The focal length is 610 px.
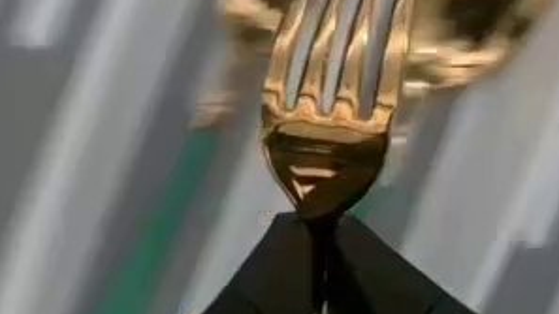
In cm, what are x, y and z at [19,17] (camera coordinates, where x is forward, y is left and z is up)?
(18.5, 8.1, 4.3)

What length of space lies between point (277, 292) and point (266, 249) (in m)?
0.01

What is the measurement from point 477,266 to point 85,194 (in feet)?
0.41

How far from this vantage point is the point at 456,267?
0.20 meters

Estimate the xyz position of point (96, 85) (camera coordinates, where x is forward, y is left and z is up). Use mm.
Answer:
(189, 57, 22)

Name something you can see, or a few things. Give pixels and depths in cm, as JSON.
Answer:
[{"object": "gold-headed fork", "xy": [328, 151], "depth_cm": 10.2}]

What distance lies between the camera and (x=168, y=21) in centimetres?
18.9

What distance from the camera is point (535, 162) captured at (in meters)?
0.20

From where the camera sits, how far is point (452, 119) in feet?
0.63

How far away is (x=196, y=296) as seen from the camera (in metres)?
0.20

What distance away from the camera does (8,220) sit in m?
0.19

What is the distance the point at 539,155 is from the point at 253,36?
9.8cm

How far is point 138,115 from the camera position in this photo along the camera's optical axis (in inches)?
7.48

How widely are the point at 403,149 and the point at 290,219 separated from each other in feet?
0.34

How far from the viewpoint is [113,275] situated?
195 mm
